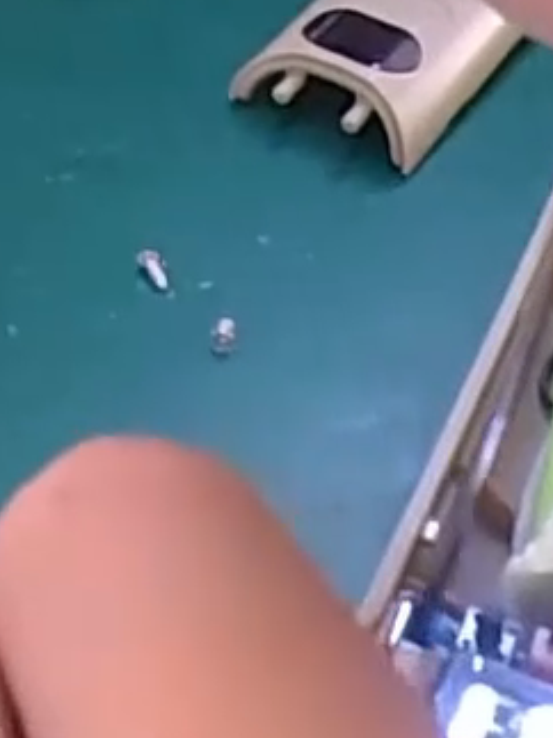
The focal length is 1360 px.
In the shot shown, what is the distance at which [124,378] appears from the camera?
18.7 cm

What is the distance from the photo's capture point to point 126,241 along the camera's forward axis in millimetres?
204

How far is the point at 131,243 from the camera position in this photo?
0.204m

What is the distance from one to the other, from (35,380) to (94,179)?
0.042 m

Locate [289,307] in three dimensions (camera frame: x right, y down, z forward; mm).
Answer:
(2, -9, 198)

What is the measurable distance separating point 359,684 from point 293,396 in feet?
0.396

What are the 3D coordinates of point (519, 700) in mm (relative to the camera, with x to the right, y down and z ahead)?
(19, 26, 111)

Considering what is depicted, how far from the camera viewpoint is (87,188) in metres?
0.210

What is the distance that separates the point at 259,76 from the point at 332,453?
0.075 metres

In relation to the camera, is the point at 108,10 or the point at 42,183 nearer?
the point at 42,183

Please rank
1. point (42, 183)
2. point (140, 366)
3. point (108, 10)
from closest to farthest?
point (140, 366)
point (42, 183)
point (108, 10)

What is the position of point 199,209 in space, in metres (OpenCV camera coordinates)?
(-0.012, -0.025, 0.211)

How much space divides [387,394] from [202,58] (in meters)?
0.085

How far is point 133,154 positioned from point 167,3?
0.162 feet

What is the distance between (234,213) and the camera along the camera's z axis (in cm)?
21.2

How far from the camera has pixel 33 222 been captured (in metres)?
0.206

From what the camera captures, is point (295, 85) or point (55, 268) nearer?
point (55, 268)

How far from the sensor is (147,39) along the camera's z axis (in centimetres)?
24.5

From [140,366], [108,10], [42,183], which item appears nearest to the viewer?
[140,366]

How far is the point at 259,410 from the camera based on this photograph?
186 mm

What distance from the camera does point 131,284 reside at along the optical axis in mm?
198

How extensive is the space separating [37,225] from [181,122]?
36 millimetres

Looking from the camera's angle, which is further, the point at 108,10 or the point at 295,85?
the point at 108,10
